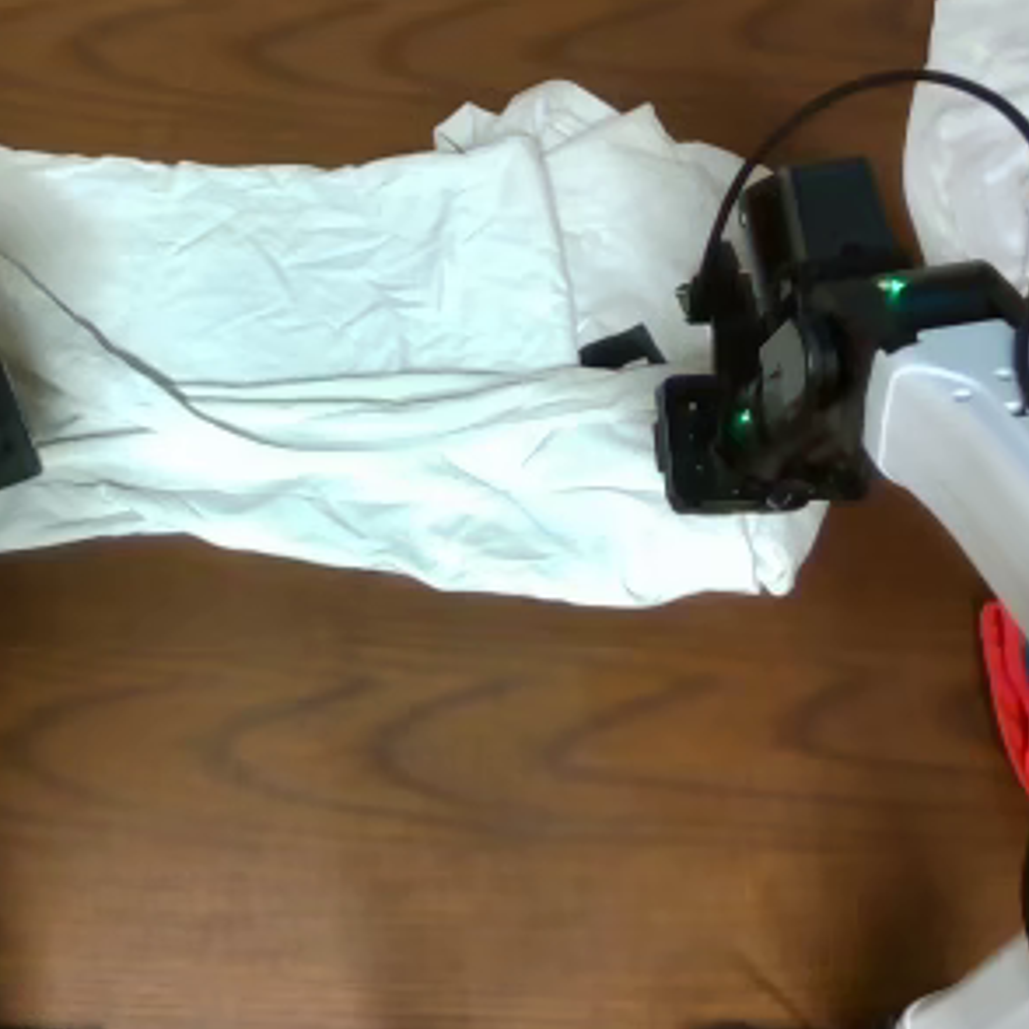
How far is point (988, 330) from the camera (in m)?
0.602
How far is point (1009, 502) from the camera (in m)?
0.534
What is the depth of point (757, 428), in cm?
75.1
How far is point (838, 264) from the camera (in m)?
0.688
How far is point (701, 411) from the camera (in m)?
0.797
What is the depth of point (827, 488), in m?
0.799
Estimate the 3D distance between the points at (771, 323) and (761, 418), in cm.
4.5
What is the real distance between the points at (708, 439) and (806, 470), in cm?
5.6
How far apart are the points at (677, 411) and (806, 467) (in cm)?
7.3
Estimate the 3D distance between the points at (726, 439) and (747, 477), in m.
0.023
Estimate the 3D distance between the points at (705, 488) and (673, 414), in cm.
4.0
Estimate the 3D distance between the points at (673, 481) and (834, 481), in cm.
8.5
